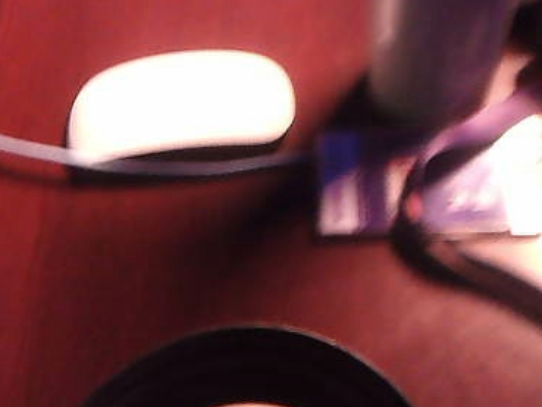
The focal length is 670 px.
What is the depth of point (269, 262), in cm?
30.4
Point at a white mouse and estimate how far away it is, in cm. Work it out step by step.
Position in the image: (175, 100)
Endpoints: (70, 114), (292, 90)
Size in pixels = sqrt((292 - 70)^2 + (114 - 90)^2) = 223 px
Actual size ≈ 11.6 cm
Distance from the camera = focal length * actual size / size in pixels = 670 * 11.6 / 223 = 34.9 cm
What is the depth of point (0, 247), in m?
0.312
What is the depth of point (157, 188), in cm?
32.9
